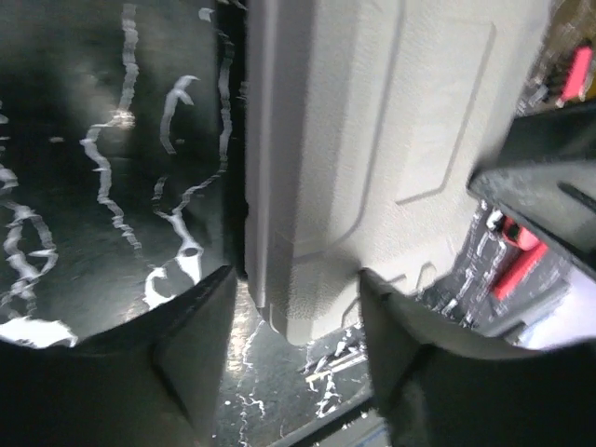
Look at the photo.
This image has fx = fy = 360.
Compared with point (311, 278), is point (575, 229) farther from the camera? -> Yes
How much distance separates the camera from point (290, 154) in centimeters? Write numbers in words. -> Eleven centimetres
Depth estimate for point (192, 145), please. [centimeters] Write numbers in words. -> Thirteen centimetres
